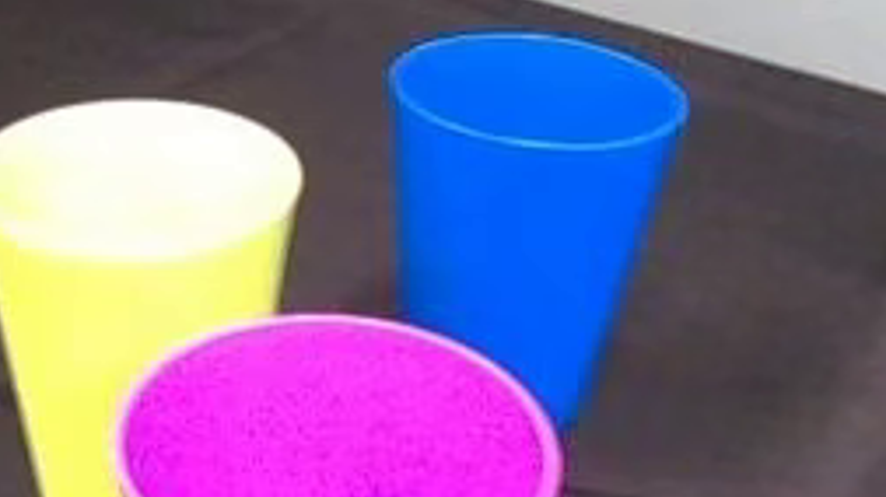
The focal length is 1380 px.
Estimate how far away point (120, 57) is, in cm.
51.9
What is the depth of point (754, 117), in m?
0.488
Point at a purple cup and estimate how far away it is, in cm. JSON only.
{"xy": [337, 481], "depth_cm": 23.7}
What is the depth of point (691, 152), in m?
0.463
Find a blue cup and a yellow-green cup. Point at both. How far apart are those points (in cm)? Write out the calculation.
Blue cup: at (541, 278), depth ≈ 29.7 cm
Yellow-green cup: at (138, 218), depth ≈ 29.8 cm
Gap in the image plane ≈ 8.8 cm
Depth gap = 29.8 - 29.7 = 0.1 cm
Total distance = √(gap in the image plane² + depth gap²) = √(8.8² + 0.1²) = 8.8 cm
